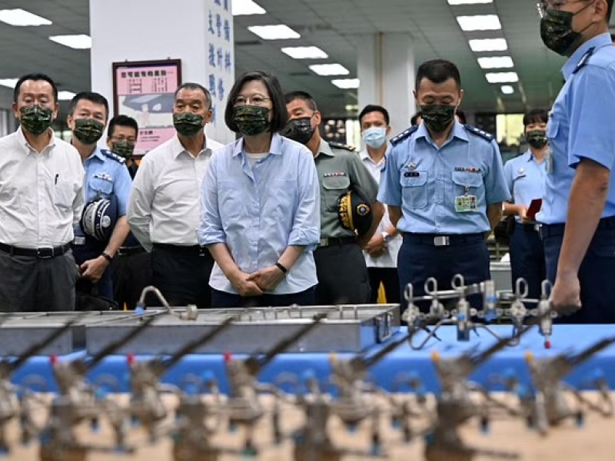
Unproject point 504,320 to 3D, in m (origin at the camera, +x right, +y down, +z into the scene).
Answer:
(0.71, 0.32, 3.61)

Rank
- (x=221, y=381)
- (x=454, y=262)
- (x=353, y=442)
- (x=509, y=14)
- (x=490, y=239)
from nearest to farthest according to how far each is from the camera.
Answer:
1. (x=353, y=442)
2. (x=221, y=381)
3. (x=454, y=262)
4. (x=490, y=239)
5. (x=509, y=14)

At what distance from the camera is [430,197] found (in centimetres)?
410

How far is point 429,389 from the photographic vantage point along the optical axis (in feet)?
7.63

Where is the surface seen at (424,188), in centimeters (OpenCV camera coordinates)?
(48, -17, 412)

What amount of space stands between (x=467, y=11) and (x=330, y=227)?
8.07m

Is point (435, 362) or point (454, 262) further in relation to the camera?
point (454, 262)

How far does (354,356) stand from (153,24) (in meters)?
4.75

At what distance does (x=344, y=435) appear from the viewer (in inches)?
59.6

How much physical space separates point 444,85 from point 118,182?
2.10 meters

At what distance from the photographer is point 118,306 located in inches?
216

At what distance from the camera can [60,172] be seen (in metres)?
4.61

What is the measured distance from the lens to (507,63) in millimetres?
16740

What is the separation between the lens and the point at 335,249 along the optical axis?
4.89 m

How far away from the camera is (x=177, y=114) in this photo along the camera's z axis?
4.65 meters

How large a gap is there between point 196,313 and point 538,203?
267 cm

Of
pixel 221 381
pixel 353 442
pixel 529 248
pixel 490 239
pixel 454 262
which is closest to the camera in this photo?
pixel 353 442

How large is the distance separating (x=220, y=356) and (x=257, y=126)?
55.5 inches

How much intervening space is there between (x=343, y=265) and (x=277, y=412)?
3.35 m

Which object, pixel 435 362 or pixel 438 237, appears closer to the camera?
pixel 435 362

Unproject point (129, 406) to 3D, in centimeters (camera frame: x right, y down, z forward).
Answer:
(-28, 28, 159)

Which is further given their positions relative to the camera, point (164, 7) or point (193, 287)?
point (164, 7)

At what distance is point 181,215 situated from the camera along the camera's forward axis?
14.9 feet
